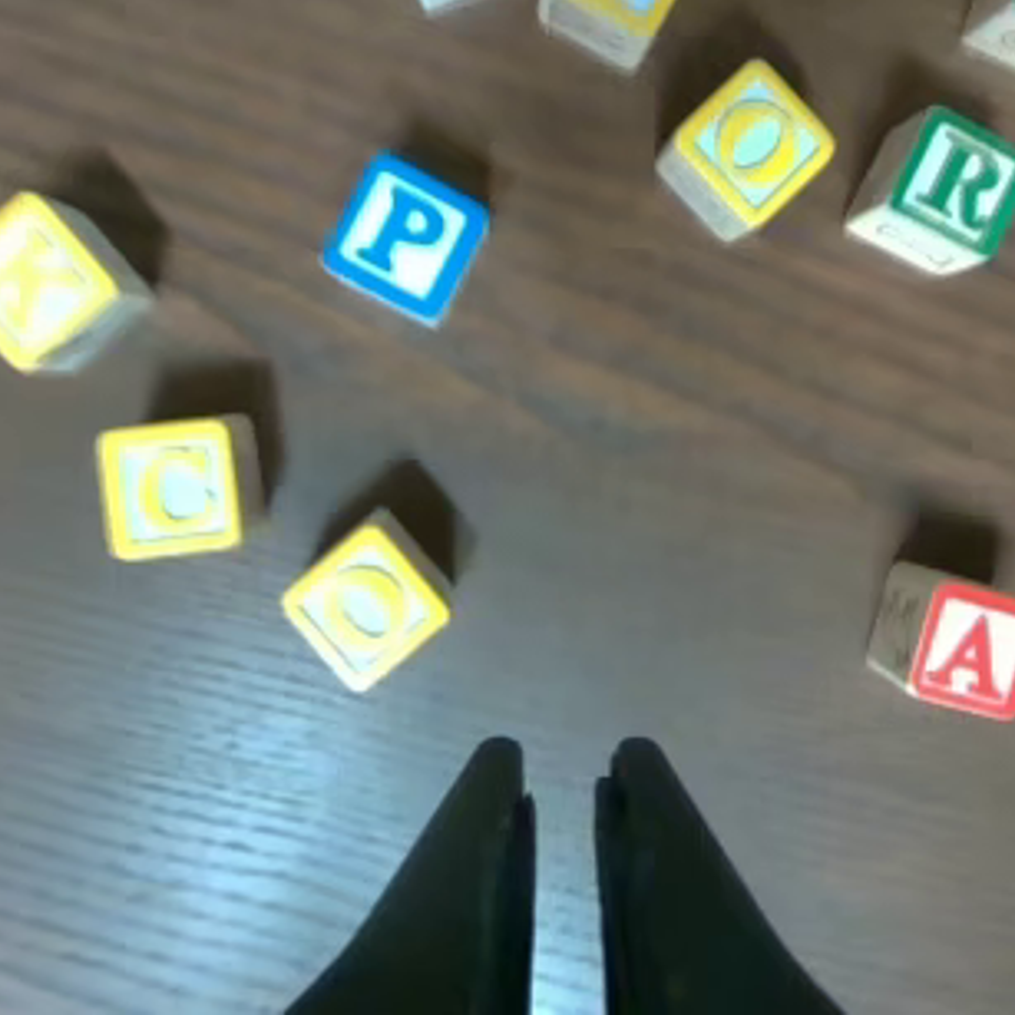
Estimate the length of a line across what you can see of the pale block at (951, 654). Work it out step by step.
Physical size ~ 3.1 cm
Edges: (937, 705), (971, 585)
Size in pixels = sqrt((971 - 937)**2 + (705 - 585)**2) = 125 px
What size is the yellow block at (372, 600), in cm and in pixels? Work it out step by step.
Physical size ~ 3.3 cm
Edges: (315, 650), (421, 559)
Size in pixels = sqrt((421 - 315)**2 + (650 - 559)**2) = 140 px
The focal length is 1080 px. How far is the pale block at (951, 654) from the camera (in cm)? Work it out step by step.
Distance = focal length * physical size / size in pixels = 1080 * 3.1 / 125 = 26.8 cm
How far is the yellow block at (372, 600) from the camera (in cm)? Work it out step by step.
Distance = focal length * physical size / size in pixels = 1080 * 3.3 / 140 = 25.5 cm
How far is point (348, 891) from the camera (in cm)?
28.7
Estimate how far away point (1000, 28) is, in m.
0.27
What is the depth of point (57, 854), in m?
0.28
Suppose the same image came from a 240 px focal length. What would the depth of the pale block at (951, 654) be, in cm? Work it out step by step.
Distance = focal length * physical size / size in pixels = 240 * 3.1 / 125 = 6.0 cm
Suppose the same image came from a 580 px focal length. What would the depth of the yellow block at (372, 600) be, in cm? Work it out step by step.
Distance = focal length * physical size / size in pixels = 580 * 3.3 / 140 = 13.7 cm
